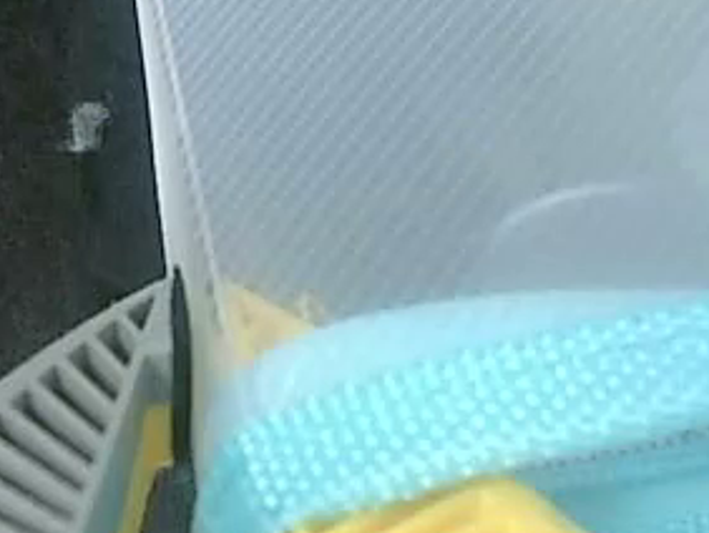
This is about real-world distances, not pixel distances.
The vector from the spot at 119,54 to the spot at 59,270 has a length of 6 cm.
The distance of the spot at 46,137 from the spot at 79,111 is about 1 cm.
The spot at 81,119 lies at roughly 27 cm from the camera.
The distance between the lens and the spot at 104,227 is 28 cm.
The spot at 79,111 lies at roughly 27 cm from the camera.
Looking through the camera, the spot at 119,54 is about 27 cm away.
